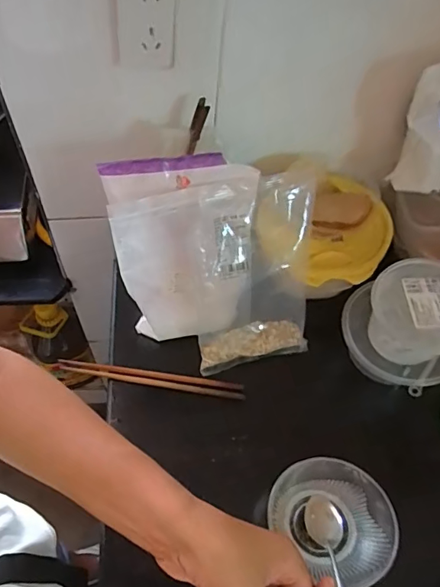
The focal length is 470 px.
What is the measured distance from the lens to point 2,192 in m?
0.863

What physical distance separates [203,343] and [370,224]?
24.6 cm

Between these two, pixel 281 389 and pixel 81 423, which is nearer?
pixel 81 423

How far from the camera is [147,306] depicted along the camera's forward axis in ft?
1.852

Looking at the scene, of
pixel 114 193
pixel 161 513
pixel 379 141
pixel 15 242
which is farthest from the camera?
pixel 15 242

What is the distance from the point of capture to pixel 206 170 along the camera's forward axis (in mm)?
503

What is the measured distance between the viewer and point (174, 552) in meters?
0.277

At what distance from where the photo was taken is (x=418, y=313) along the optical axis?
514 millimetres

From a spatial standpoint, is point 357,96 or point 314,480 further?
point 357,96

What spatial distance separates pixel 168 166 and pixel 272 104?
0.275m

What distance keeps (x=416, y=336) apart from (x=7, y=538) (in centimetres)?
47.7

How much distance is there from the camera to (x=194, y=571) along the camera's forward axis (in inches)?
10.67

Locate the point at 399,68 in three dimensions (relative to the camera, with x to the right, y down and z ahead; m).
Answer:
(0.185, -0.236, 0.581)

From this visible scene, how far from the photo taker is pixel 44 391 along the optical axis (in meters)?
0.313

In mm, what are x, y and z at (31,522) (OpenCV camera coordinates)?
(-201, 245, 443)

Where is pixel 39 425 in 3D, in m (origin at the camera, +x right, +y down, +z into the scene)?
(-0.123, 0.090, 0.290)

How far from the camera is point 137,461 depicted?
11.46 inches

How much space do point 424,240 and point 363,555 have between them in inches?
14.94

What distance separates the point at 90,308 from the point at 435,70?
63.7cm

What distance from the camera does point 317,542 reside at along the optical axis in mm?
473

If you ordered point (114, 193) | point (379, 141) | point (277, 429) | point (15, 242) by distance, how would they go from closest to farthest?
1. point (114, 193)
2. point (277, 429)
3. point (379, 141)
4. point (15, 242)

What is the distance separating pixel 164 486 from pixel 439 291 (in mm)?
382

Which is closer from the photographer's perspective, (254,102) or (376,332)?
(376,332)
